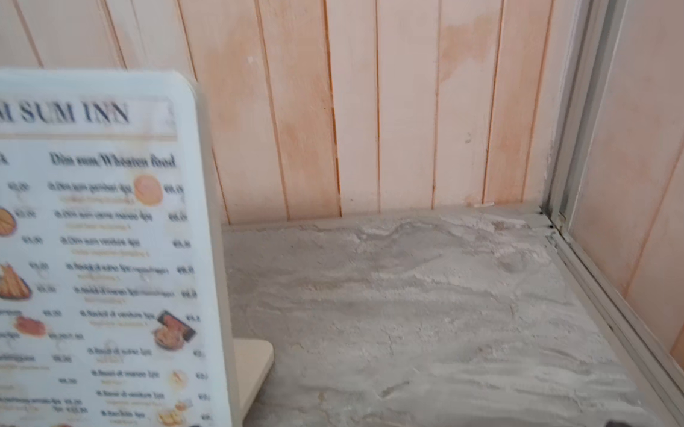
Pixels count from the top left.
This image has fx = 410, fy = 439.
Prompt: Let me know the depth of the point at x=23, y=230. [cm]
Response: 23.5 centimetres

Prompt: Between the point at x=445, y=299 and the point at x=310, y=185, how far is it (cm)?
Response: 22.4 centimetres

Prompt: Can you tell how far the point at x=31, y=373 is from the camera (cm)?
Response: 25.2 centimetres

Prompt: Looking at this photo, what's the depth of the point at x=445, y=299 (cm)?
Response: 35.4 centimetres

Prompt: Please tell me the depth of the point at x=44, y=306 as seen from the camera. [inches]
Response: 9.6 inches

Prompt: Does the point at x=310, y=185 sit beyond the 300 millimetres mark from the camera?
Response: Yes

